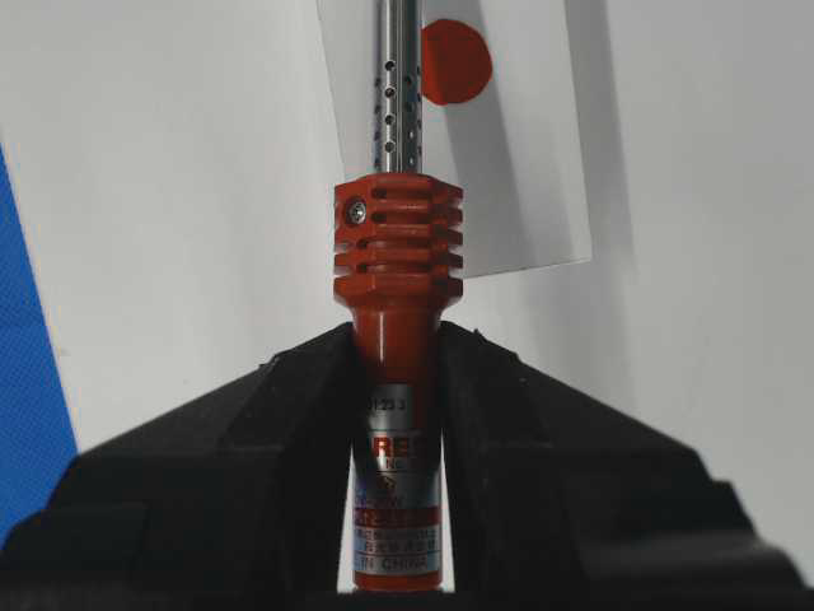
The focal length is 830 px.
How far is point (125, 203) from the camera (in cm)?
20.7
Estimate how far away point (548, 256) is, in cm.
19.3
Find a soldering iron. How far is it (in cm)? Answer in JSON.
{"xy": [396, 241], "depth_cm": 14.6}
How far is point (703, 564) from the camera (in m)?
0.07
